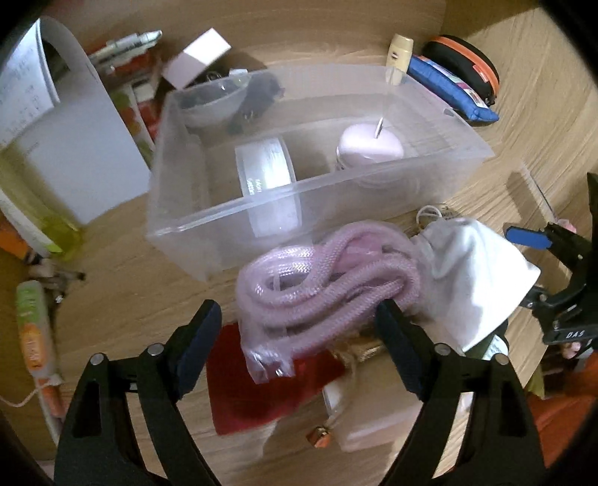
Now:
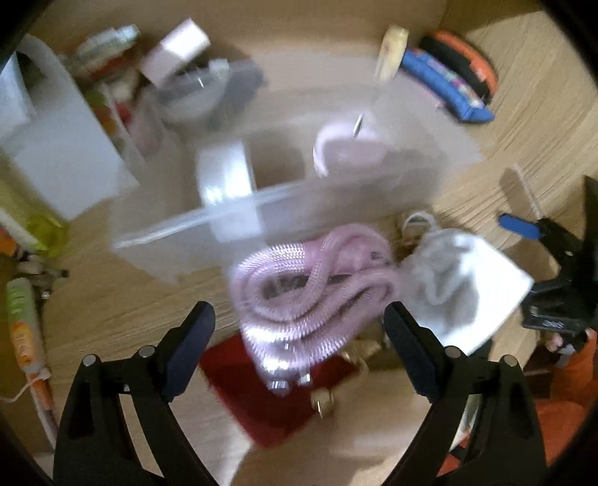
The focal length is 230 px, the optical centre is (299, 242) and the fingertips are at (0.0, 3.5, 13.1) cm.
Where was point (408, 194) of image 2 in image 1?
[426, 189]
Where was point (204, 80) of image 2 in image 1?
[225, 86]
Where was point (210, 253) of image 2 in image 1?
[244, 247]
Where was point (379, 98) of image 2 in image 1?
[391, 102]
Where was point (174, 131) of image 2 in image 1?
[197, 135]
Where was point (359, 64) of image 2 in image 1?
[370, 71]
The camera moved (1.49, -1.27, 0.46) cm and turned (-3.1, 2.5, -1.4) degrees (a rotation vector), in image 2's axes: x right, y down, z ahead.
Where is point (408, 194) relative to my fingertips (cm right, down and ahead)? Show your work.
Same point in image 1: (426, 189)
Lens distortion: too large to triangulate
Depth by eye: about 16.1 cm
Right of the camera: about 8.4 cm
Down from the camera: about -3.7 cm
From the fingertips = (right, down, depth) - fingertips = (8.4, -3.7, 16.1) - (0.0, 3.5, 13.1) = (8.4, -7.2, 3.0) cm
If I closed now, would that point be between the fingertips? no
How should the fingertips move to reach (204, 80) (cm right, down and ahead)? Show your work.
Same point in image 1: (225, 86)
Lens distortion: too large to triangulate
Depth by eye: about 15.8 cm
Right of the camera: about -8.7 cm
Down from the camera: about -14.8 cm
From the fingertips = (right, down, depth) - fingertips = (-8.7, -14.8, 15.8) - (0.0, 3.5, 13.1) = (-8.7, -18.3, 2.7) cm
If I closed now, would that point be between the fingertips? no
